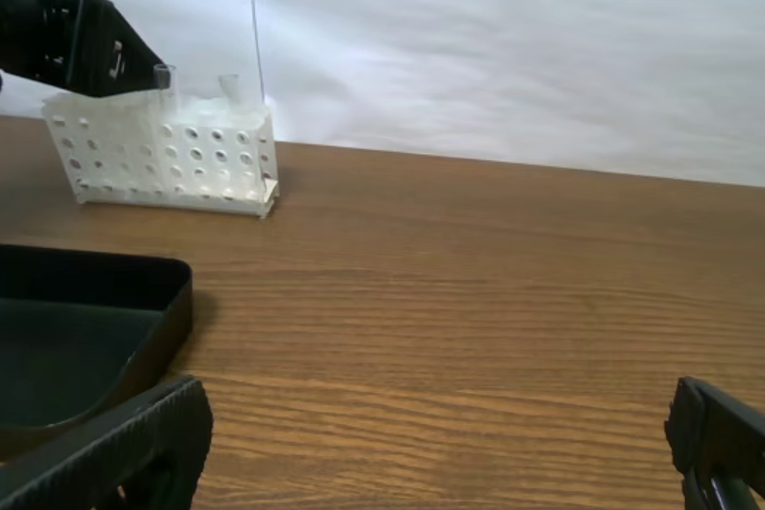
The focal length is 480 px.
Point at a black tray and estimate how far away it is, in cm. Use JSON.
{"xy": [82, 312], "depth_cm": 33.3}
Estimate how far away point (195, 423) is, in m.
0.095
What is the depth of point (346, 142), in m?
0.613
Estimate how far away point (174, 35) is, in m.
0.540
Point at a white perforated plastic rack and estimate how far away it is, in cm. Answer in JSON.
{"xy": [156, 150], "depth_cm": 42.5}
